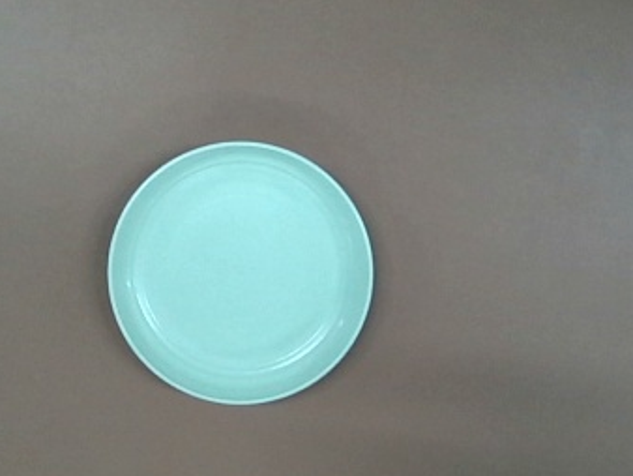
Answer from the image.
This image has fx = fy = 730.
The direct distance between the green plate at (238, 276) and point (349, 392) works out to 129 mm.
In camera coordinates, point (14, 413) has a depth of 561 mm.
The camera sees point (480, 297) at a depth of 581 mm.
Point (349, 392) sits 580 mm from the camera.
The distance separating point (324, 454) and point (14, 413) is roughly 252 mm.
